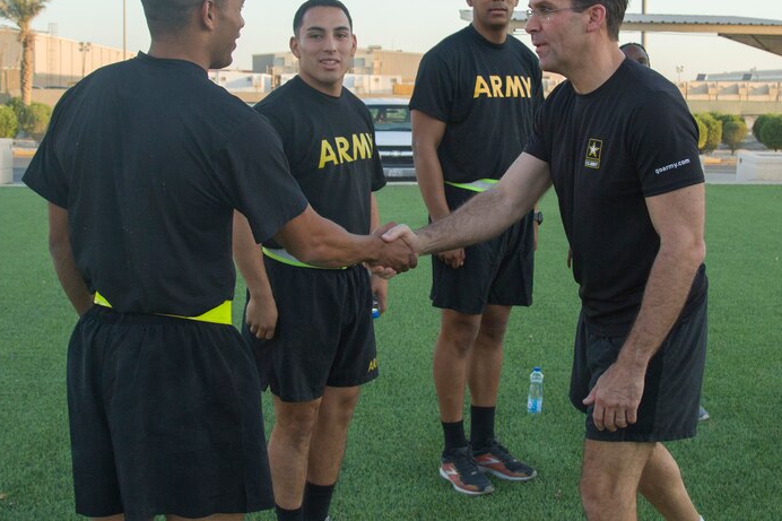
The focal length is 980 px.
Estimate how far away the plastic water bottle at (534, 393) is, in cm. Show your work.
Opposite edges: (537, 366), (533, 415)
True size: about 27.5 cm
Apparent size = sqrt((537 - 533)^2 + (415 - 366)^2) = 49 px
Distance from the camera = focal length * true size / apparent size = 980 * 27.5 / 49 = 550.0 cm
